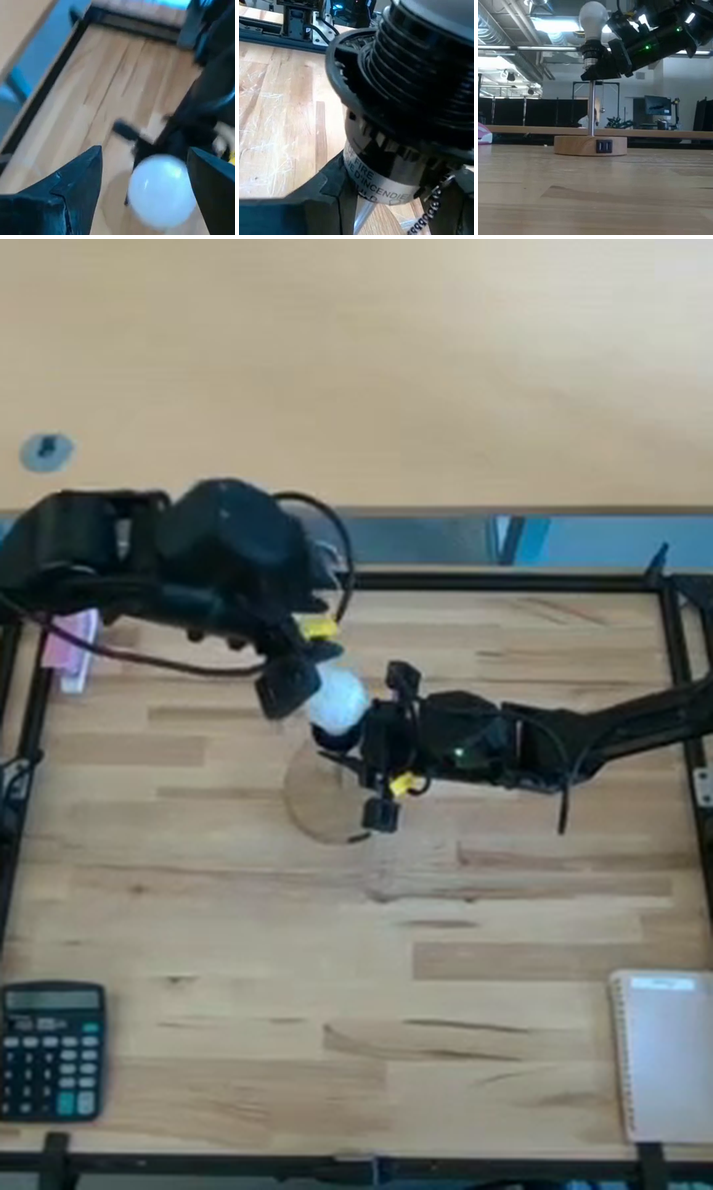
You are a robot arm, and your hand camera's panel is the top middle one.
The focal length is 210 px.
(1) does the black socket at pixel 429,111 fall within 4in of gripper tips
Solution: Yep
